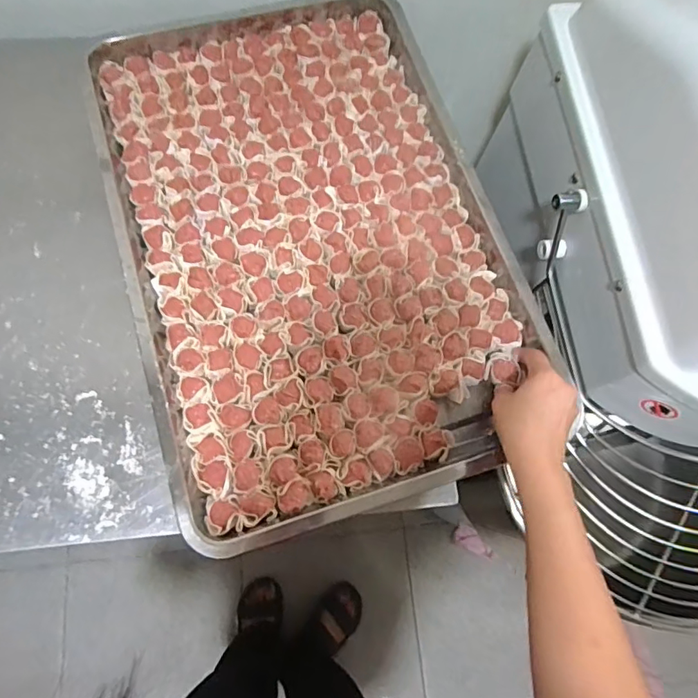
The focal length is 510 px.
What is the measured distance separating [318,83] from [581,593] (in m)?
0.577

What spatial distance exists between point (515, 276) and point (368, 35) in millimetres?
358

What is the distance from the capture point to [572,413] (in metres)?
0.449

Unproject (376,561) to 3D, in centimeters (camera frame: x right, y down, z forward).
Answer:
(6.4, 51.4, 124.8)

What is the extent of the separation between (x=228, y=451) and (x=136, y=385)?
127 millimetres

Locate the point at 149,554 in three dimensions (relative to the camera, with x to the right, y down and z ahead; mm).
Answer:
(-483, 497, 1224)

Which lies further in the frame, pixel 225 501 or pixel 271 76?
pixel 271 76

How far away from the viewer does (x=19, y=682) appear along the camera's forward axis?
3.497 feet

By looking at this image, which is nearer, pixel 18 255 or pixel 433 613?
pixel 18 255

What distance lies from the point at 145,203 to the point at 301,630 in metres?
1.042

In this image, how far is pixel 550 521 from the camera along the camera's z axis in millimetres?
386

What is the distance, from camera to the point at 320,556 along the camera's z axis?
122.0cm

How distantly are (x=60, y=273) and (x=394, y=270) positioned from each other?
14.26 inches

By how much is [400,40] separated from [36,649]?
135.6 cm

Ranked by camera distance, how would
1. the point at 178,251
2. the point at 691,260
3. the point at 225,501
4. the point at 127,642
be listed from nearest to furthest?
the point at 225,501
the point at 178,251
the point at 691,260
the point at 127,642

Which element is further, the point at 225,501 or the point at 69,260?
the point at 69,260

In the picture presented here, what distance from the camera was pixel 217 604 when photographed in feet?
3.890

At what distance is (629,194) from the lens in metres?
0.609

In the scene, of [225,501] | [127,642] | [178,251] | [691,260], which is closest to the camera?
[225,501]

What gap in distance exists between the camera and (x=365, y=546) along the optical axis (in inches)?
49.26

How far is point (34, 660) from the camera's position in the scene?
1.083 metres

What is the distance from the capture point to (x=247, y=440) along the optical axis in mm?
480

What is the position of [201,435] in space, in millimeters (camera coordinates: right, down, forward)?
(-139, 81, 477)
